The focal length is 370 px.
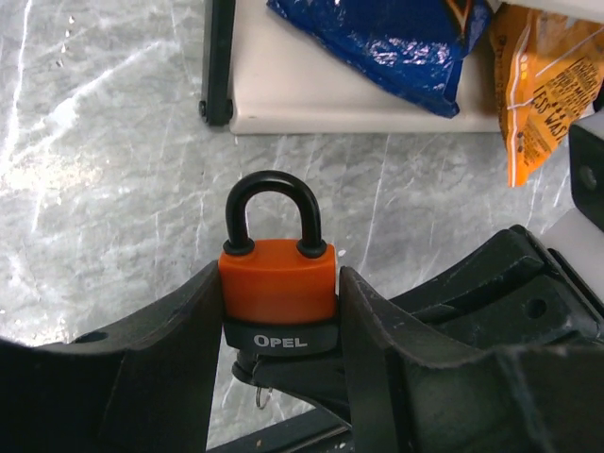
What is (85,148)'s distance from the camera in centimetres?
24.6

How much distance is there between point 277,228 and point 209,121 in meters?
0.10

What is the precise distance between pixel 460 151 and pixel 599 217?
0.909 ft

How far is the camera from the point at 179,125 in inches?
10.70

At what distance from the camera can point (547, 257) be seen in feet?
0.45

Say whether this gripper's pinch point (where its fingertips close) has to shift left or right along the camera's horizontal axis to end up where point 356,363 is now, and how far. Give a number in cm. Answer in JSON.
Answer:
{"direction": "right", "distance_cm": 2.1}

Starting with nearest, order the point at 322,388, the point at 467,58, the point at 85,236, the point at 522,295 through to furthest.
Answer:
the point at 522,295 → the point at 322,388 → the point at 85,236 → the point at 467,58

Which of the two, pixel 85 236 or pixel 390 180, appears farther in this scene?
pixel 390 180

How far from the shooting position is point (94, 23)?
0.25 metres

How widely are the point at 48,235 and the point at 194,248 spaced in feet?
0.31

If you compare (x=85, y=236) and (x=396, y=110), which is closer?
(x=85, y=236)

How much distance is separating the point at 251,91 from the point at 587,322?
23.5 centimetres

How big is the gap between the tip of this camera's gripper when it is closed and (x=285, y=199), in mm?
166

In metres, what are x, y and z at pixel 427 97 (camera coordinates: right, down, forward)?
(0.104, -0.107, 0.300)

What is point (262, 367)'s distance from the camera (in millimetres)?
155

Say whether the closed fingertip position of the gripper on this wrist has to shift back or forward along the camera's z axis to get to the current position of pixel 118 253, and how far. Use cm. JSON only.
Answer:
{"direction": "forward", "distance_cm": 10.7}

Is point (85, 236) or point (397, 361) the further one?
point (85, 236)

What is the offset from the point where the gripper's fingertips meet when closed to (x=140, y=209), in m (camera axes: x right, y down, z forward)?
(-0.108, -0.032, 0.112)

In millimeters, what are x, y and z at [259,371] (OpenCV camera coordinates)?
(-18, 61, 157)

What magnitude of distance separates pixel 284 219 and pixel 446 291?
7.00 inches

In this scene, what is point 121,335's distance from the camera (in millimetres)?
77

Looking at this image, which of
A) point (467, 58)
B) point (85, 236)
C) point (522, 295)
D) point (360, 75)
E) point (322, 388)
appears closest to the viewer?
point (522, 295)

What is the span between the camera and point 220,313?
0.13 meters

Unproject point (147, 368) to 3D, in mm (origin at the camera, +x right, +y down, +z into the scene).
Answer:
(-28, 26, 68)

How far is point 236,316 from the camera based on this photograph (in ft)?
0.44

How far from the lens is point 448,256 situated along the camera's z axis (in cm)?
39.1

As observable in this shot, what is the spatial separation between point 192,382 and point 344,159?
267 millimetres
